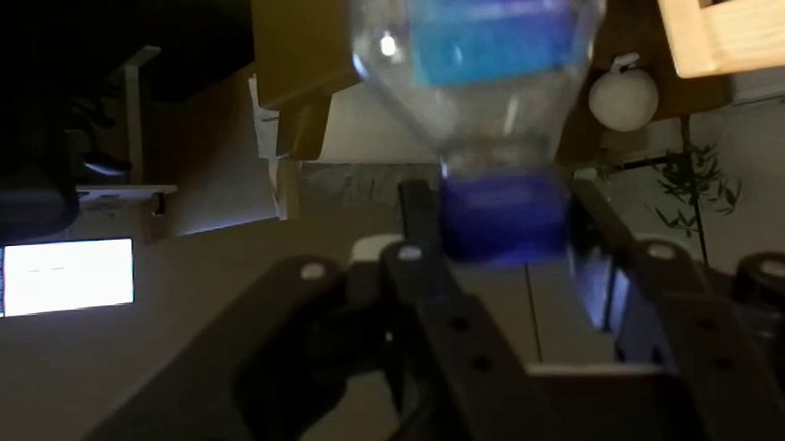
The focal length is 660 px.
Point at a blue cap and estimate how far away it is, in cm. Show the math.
Location: (500, 208)
Endpoints: (501, 173), (506, 264)
Size in the image = √((506 - 501)² + (264 - 173)²) = 91 px
Physical size ≈ 2.2 cm
Distance from the camera = focal length · physical size / size in the image = 660 · 2.2 / 91 = 16.0 cm
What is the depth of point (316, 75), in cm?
169.0
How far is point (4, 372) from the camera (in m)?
2.855
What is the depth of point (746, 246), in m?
2.973
